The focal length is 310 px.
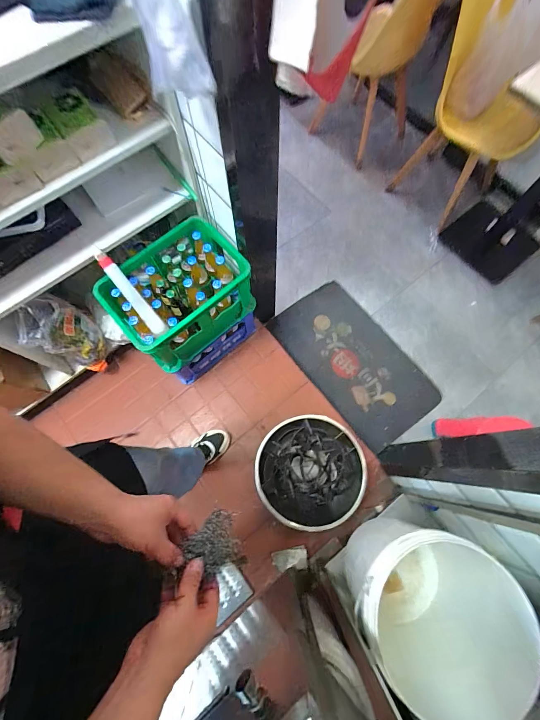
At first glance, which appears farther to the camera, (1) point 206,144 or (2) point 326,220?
(2) point 326,220

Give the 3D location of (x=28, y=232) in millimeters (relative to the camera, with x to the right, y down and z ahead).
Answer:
(-671, -355, 868)

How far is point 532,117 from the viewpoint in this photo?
1.31m

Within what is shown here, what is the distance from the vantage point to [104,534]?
0.37m

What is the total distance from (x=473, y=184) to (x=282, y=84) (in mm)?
1493

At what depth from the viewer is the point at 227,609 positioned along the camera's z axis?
1.09 m

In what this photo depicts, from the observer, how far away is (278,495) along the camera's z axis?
1112mm

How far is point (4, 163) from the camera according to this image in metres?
0.64

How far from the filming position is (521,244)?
1.64 m

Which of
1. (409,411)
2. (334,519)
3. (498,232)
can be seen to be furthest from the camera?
(498,232)

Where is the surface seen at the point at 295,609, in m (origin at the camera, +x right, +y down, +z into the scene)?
(0.090, 0.869, 1.087)

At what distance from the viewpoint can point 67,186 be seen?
0.72 m

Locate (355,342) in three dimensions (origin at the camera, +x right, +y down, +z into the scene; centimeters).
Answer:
(42.2, -8.8, 153.7)

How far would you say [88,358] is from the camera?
119.5 cm

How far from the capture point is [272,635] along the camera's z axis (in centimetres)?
106.1

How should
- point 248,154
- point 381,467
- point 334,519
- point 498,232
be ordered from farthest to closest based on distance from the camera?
point 498,232
point 381,467
point 334,519
point 248,154

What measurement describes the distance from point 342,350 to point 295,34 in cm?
114.9

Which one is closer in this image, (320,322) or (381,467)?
(381,467)

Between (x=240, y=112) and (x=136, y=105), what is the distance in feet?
0.92

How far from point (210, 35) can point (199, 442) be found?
1113 mm

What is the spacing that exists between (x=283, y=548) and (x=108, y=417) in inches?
33.59

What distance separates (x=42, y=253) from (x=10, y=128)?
0.35m

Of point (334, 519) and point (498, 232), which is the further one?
point (498, 232)
